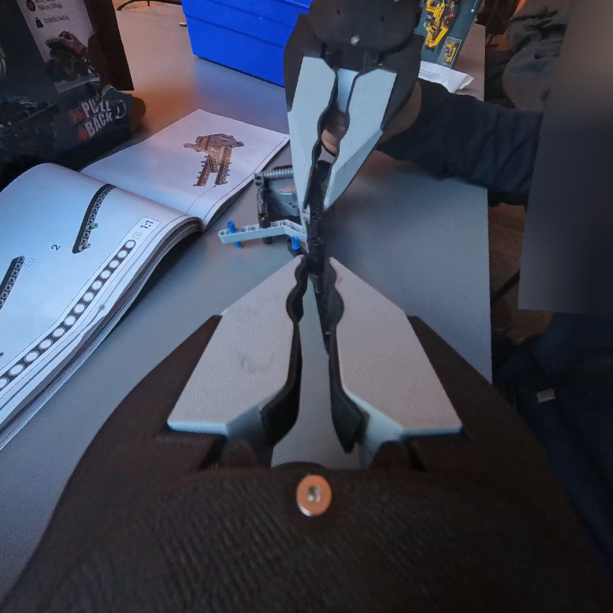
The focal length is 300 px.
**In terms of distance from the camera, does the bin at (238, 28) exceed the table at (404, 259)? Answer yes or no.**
yes

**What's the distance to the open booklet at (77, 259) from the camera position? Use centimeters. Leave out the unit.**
19.5

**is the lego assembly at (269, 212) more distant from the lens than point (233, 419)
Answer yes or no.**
yes

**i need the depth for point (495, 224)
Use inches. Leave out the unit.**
65.0

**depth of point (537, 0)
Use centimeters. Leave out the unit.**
83.5

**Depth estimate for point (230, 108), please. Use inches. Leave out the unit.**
15.3

